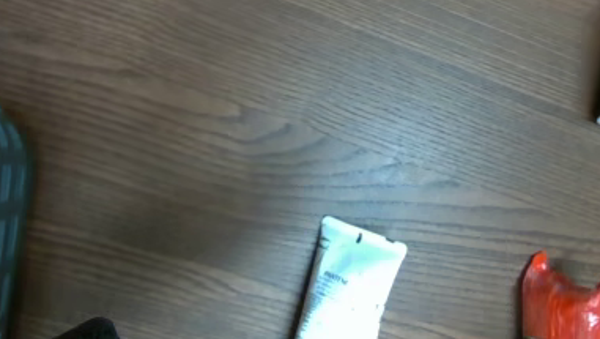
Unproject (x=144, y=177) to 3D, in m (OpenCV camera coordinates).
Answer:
(-0.111, 0.006, 0.396)

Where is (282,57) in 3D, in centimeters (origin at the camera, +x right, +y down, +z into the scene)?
(-1.2, -8.6, 40.2)

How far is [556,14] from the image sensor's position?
1.366 feet

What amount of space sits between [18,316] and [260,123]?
0.215 meters

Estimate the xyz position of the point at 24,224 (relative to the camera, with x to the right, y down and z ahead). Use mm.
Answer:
(-187, 38, 386)

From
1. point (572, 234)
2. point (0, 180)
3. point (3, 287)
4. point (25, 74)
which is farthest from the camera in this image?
point (572, 234)

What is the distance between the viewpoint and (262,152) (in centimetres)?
40.1

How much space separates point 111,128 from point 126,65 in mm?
47

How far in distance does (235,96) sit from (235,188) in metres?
0.069

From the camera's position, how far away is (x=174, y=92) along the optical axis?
15.62 inches

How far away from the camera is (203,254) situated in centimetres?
39.9

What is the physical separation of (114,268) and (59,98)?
12.7 cm

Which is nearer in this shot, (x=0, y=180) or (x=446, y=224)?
(x=0, y=180)

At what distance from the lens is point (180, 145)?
39.7 cm

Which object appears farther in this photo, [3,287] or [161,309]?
[161,309]

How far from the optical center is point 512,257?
41.5cm

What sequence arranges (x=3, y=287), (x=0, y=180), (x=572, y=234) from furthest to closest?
(x=572, y=234) → (x=3, y=287) → (x=0, y=180)

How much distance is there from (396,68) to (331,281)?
0.576ft

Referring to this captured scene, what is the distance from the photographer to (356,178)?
0.406 meters

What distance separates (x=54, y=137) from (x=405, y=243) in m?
0.270

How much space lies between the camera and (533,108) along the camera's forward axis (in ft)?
1.364

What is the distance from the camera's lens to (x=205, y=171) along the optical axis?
39.8cm

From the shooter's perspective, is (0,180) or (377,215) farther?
(377,215)
